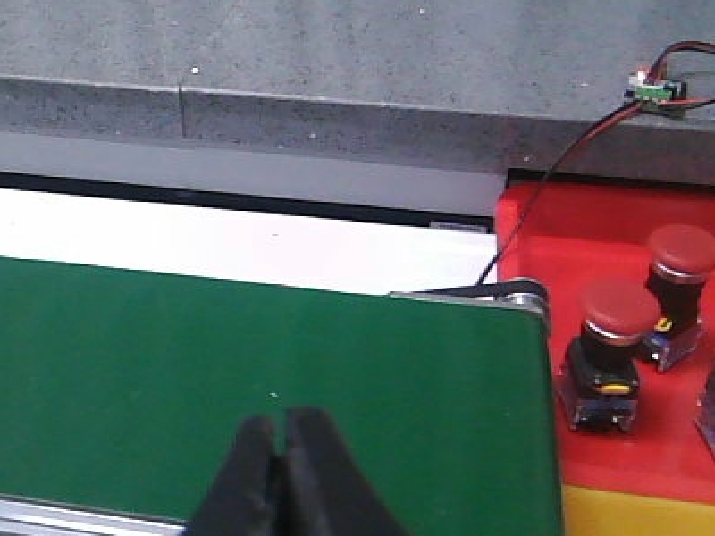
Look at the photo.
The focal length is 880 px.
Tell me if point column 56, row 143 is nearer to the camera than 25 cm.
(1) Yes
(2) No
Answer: (2) No
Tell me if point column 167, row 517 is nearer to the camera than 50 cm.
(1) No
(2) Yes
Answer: (2) Yes
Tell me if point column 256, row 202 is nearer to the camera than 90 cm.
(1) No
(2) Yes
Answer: (2) Yes
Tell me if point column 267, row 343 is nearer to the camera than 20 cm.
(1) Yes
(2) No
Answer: (2) No
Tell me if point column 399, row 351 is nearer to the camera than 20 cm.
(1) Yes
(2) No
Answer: (2) No
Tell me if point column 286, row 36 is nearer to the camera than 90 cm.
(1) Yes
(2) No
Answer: (1) Yes
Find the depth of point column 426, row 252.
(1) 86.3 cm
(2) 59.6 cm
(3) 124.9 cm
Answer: (2) 59.6 cm
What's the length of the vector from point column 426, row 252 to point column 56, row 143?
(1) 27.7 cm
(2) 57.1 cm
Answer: (1) 27.7 cm
